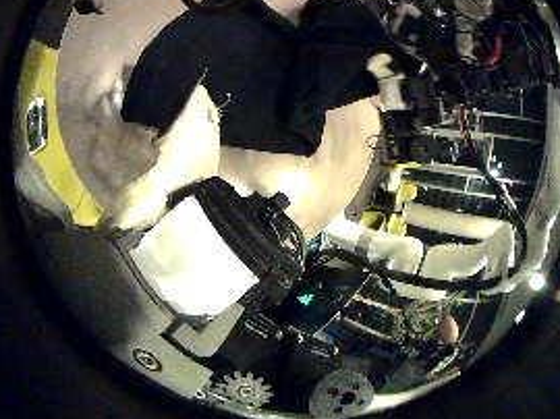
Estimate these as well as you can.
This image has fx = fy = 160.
Tell me which of the point at (409, 210) and the point at (316, 148) sits nearer to the lens. The point at (316, 148)
Tell me which of the point at (276, 46) and the point at (382, 173) sits nearer to the lens. The point at (276, 46)
Is the point at (252, 129) nearer to the point the photo was taken from than the point at (341, 204)? Yes
What's the camera's distance to the point at (364, 135)? Round it. 42 centimeters
Please give distance of the point at (364, 135) from the point at (382, 173). Round it. 310 centimeters
